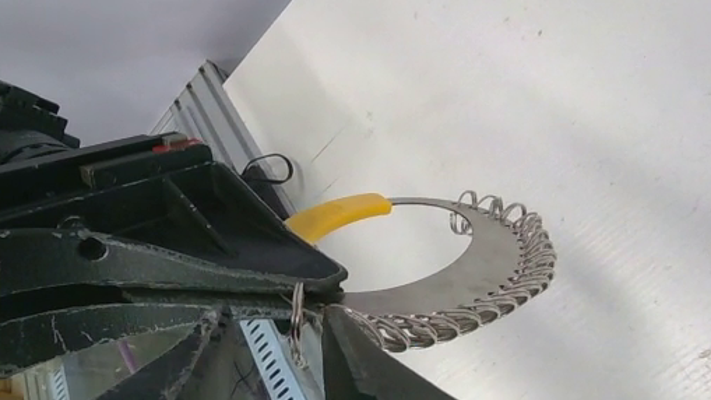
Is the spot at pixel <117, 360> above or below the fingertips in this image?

below

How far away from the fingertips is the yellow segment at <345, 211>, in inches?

3.9in

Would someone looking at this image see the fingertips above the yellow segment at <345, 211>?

no

